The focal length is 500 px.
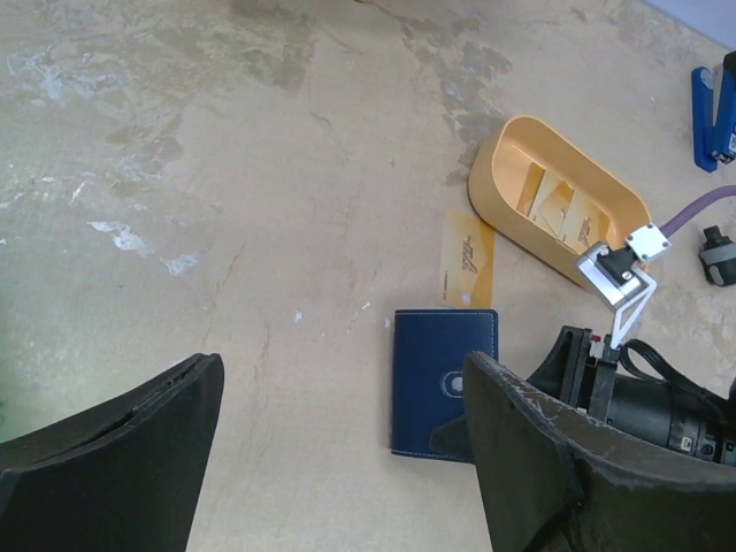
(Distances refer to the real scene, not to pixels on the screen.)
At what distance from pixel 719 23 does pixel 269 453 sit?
32.49 inches

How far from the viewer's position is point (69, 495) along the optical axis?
7.0 centimetres

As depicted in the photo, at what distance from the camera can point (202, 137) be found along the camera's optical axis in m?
0.357

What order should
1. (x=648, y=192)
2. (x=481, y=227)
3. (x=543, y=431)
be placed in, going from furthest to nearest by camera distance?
(x=648, y=192) → (x=481, y=227) → (x=543, y=431)

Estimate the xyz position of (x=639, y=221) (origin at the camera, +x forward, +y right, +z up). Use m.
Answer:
(0.482, 0.266, 0.054)

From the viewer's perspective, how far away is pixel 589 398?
11.17 inches

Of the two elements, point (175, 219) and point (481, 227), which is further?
point (481, 227)

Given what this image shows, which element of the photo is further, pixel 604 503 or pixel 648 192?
pixel 648 192

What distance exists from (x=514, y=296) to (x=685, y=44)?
0.491 metres

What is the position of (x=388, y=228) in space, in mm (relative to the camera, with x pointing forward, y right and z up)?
(403, 16, 39)

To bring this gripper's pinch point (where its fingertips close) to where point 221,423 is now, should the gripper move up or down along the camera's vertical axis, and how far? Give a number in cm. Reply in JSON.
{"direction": "down", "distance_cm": 7.0}

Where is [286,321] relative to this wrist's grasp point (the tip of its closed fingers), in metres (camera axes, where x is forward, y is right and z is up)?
(0.204, -0.050, -0.006)

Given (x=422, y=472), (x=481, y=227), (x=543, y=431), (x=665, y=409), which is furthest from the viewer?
(x=481, y=227)

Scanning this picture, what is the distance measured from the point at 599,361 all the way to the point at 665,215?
36.0 cm

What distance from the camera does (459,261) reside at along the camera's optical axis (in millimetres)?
425

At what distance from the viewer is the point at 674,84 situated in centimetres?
62.5

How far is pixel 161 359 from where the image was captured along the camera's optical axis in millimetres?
314

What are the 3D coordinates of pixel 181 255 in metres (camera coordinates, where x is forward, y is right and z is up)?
(0.333, -0.126, 0.014)

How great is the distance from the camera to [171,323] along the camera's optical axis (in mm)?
321

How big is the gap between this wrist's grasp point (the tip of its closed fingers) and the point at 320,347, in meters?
0.213

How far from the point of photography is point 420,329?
0.361m

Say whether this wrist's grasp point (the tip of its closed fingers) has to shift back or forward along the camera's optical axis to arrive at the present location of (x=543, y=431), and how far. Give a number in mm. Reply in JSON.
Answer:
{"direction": "back", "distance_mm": 62}

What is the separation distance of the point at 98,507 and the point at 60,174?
30.0 centimetres

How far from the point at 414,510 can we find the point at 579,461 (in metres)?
0.322

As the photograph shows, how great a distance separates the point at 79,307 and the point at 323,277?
161 millimetres

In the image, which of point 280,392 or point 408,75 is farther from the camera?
point 408,75

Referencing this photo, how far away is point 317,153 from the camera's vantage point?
393mm
